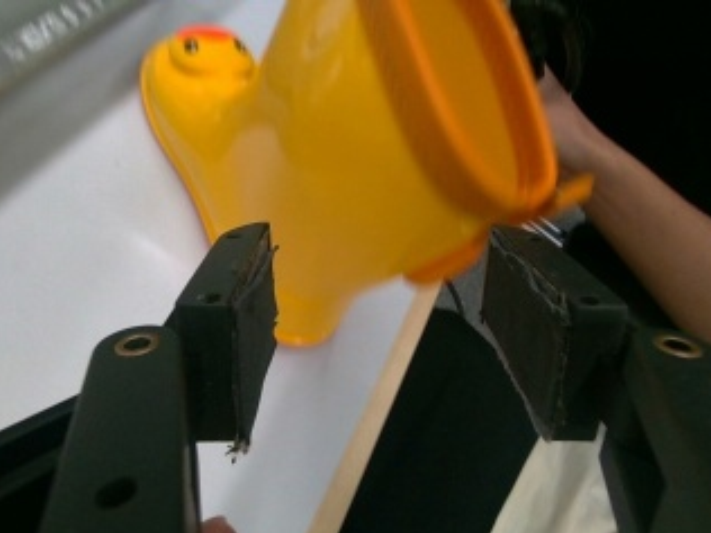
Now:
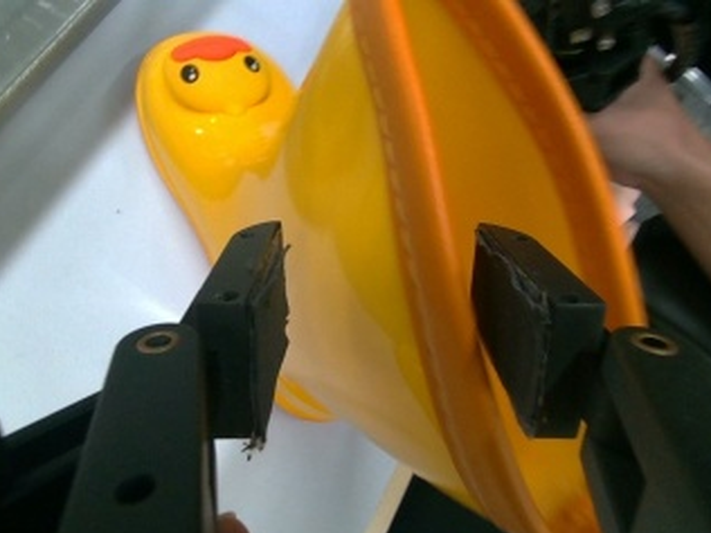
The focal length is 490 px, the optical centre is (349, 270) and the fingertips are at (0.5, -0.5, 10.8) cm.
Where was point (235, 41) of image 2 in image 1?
[228, 33]
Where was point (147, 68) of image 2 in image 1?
[155, 48]
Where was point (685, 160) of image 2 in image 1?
[588, 146]
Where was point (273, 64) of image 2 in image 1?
[257, 55]
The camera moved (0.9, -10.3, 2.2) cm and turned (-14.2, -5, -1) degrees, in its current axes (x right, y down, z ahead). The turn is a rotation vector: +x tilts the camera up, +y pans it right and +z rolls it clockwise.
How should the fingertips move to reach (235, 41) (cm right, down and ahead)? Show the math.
Match in image 1: (228, 33)
Lens distortion: small
Without the rotation = (228, 33) rotated by (14.2, 5, 1) degrees = (262, -137)
Shift in y = -137 - 41 = -178 px
Pixels from centre = -137 - 270 = -407 px
Depth = (focal length · move down - pixels from centre · move ahead) / shift = (490 · (-10.3) - (-407) · 2.2) / (-178) = (-5047 - (-895.4)) / (-178) = -4151.6 / (-178) = 23.3 cm
Right of the camera = (x - centre x) · depth / focal length = (235 - 349) · 23.3 / 490 = -5.4 cm
Down from the camera = (y - centre y) · depth / focal length = (41 - 270) · 23.3 / 490 = -10.9 cm
Offset = (right, down, depth) - fingertips = (-5.4, -10.9, 23.3) - (0.5, -0.5, 10.8) = (-5.9, -10.4, 12.5) cm
Between the fingers? no
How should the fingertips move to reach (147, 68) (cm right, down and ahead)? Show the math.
Match in image 1: (155, 48)
Lens distortion: small
Without the rotation = (155, 48) rotated by (14.2, 5, 1) degrees = (182, -113)
Shift in y = -113 - 68 = -181 px
Pixels from centre = -113 - 270 = -383 px
Depth = (focal length · move down - pixels from centre · move ahead) / shift = (490 · (-10.3) - (-383) · 2.2) / (-181) = (-5047 - (-842.6)) / (-181) = -4204.4 / (-181) = 23.2 cm
Right of the camera = (x - centre x) · depth / focal length = (147 - 349) · 23.2 / 490 = -9.6 cm
Down from the camera = (y - centre y) · depth / focal length = (68 - 270) · 23.2 / 490 = -9.6 cm
Offset = (right, down, depth) - fingertips = (-9.6, -9.6, 23.2) - (0.5, -0.5, 10.8) = (-10.1, -9.1, 12.4) cm
Between the fingers? no
